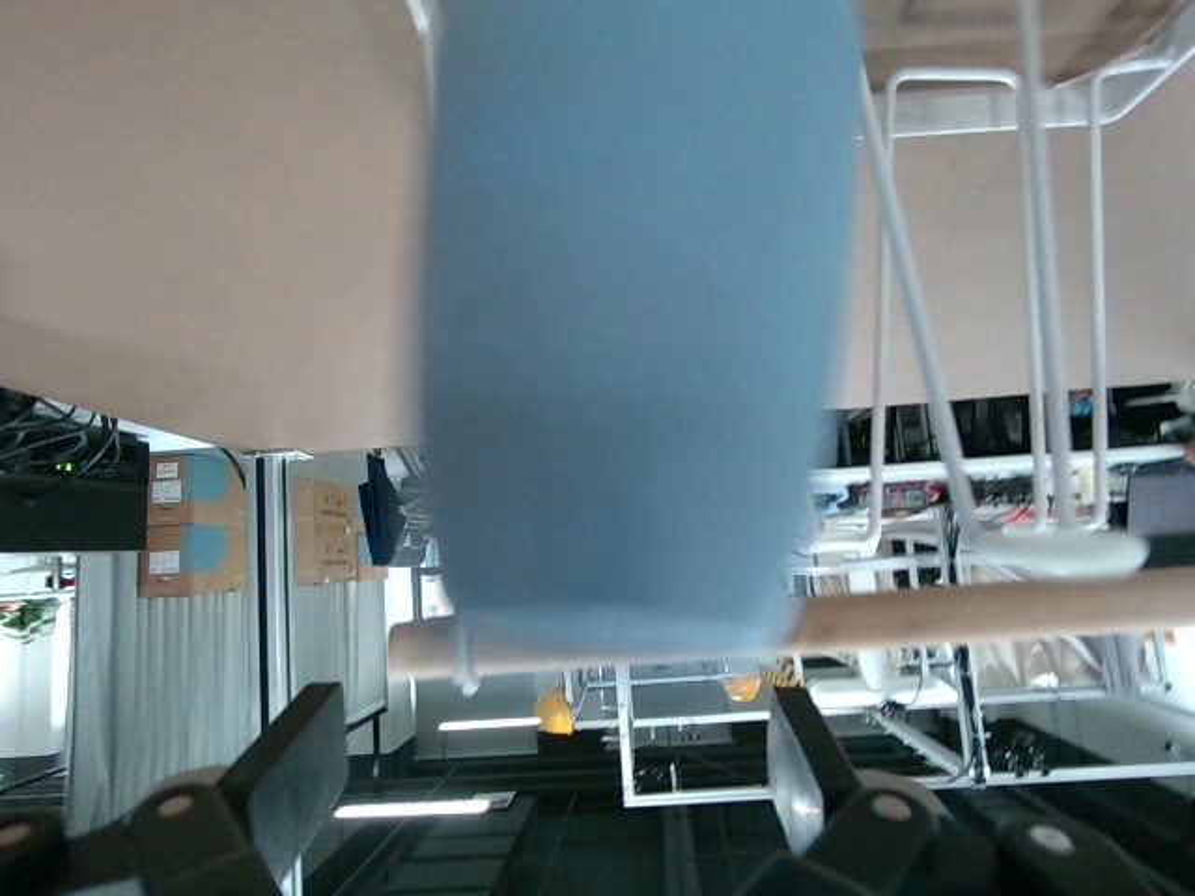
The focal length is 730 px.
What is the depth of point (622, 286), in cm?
12.7
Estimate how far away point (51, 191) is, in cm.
27.8
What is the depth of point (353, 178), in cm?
28.6
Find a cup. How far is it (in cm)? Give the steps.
Pixel: (635, 316)
Edges: (422, 332), (839, 332)
Span in pixels = 839 - 422 = 417 px
Actual span ≈ 7.4 cm
Distance from the camera = focal length · actual span / span in pixels = 730 · 7.4 / 417 = 13.0 cm
